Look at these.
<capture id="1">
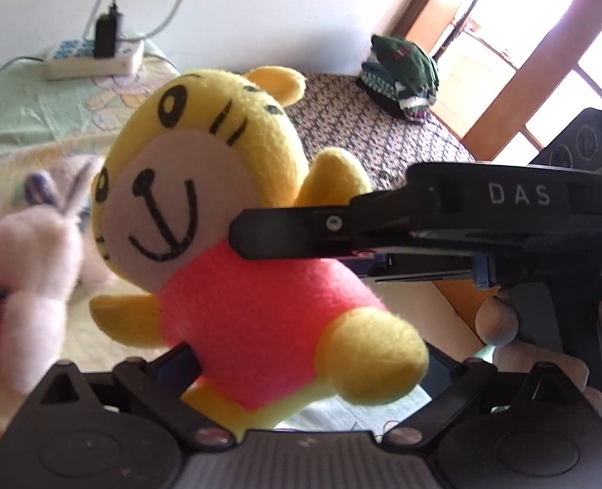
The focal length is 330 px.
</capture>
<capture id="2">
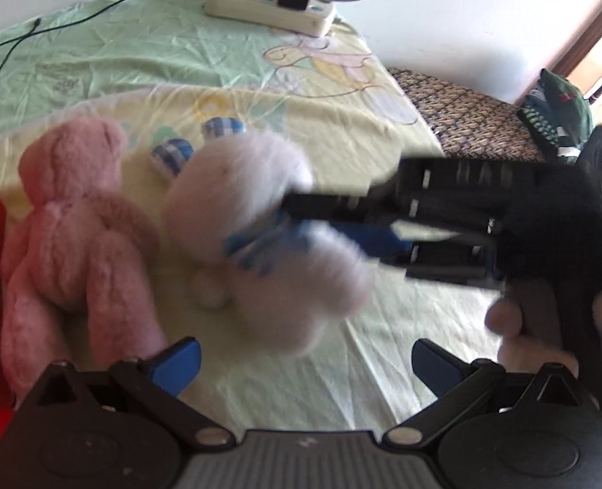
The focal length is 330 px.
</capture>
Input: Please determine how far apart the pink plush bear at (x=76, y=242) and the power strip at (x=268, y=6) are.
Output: About 35.8cm apart.
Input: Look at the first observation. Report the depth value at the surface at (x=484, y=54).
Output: About 149.8cm from the camera.
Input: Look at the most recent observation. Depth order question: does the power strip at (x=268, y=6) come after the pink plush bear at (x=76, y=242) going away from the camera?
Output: yes
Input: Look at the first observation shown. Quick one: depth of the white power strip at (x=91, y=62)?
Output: Estimated at 37.1cm.
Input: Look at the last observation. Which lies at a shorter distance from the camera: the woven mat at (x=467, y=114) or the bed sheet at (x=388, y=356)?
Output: The bed sheet is closer.
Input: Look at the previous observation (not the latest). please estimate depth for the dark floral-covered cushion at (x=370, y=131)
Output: 81.4cm, roughly.
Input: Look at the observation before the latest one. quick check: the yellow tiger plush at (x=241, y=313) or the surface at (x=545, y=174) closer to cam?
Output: The surface at (x=545, y=174), I think.
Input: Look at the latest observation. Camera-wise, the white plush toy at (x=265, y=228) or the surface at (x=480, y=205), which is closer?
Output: The surface at (x=480, y=205) sits closer.
